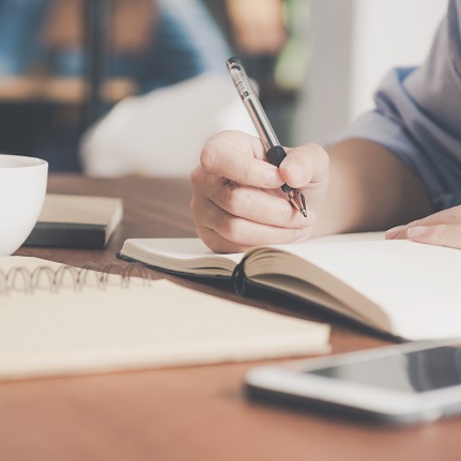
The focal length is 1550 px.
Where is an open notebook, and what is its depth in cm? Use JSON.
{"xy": [424, 285], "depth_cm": 70.4}
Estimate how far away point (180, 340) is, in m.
0.618
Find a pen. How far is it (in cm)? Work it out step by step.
Position in the image: (262, 127)
Edges: (230, 59), (303, 215)
Apparent size = sqrt((303 - 230)^2 + (215 - 59)^2) = 172 px
Real size ≈ 9.8 cm
Distance = focal length * real size / apparent size = 1550 * 9.8 / 172 = 88.3 cm
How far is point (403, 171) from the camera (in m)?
1.092
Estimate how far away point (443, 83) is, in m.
1.159
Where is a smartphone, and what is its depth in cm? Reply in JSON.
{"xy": [429, 379], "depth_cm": 58.4}
